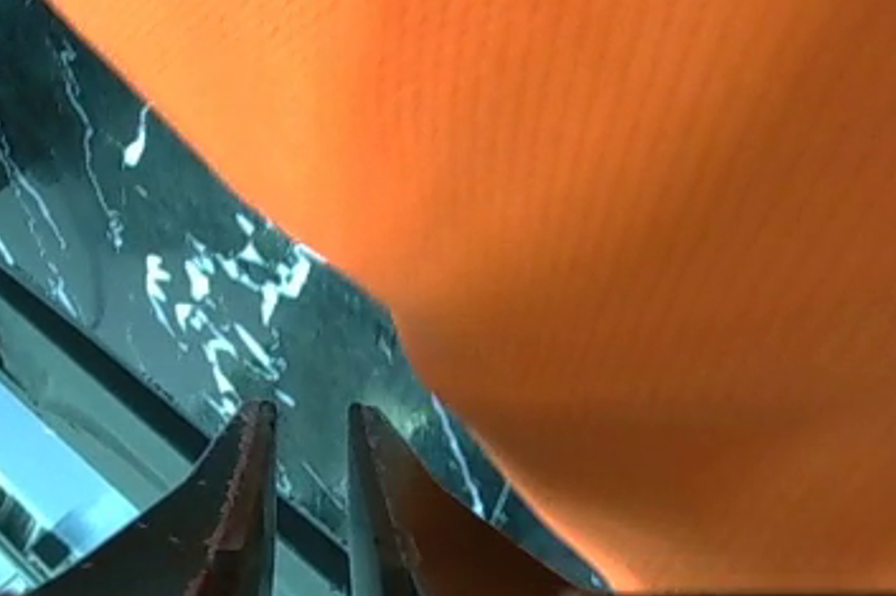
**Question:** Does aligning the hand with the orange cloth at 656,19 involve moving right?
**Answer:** Yes.

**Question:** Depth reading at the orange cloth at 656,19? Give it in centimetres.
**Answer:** 7.1

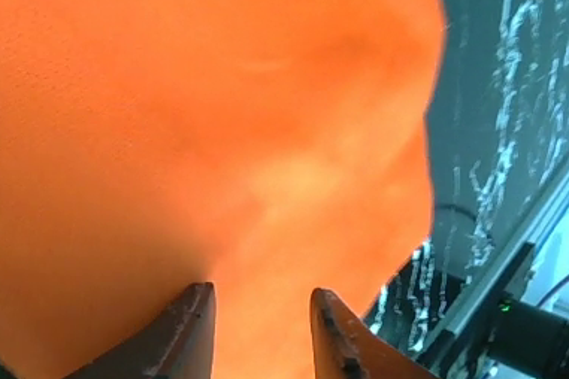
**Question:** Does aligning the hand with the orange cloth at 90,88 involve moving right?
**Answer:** No.

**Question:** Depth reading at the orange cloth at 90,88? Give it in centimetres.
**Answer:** 12.9

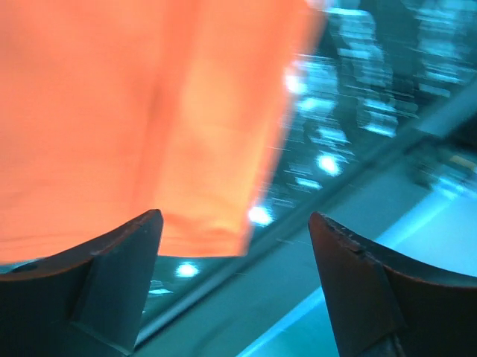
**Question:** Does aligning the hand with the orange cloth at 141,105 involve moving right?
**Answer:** No.

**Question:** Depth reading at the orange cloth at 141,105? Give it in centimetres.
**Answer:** 21.7

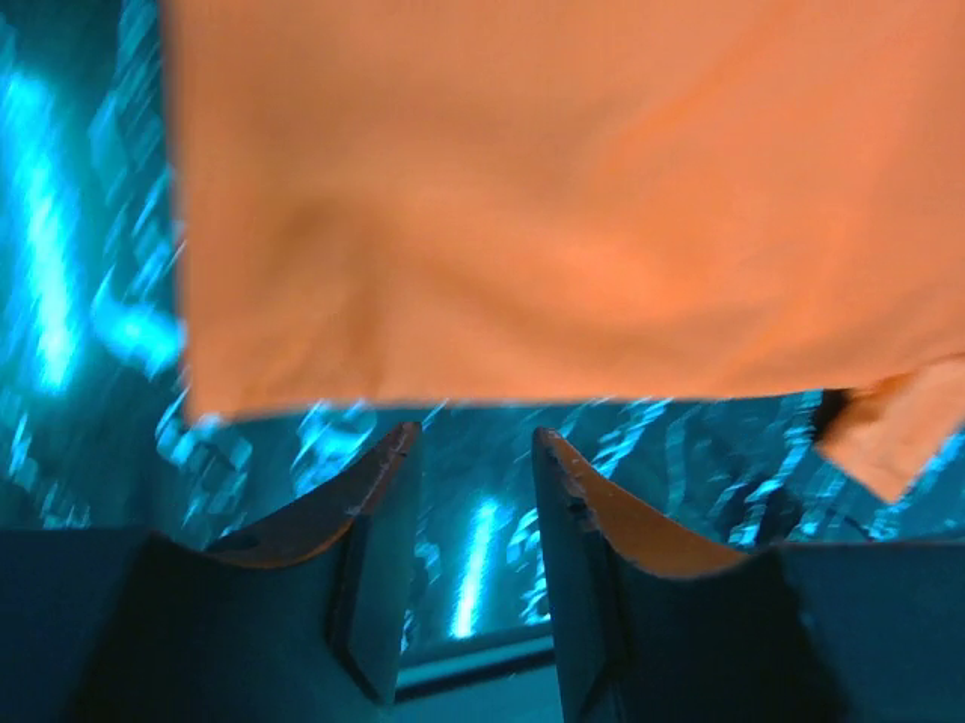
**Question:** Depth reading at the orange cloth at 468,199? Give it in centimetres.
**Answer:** 20.9

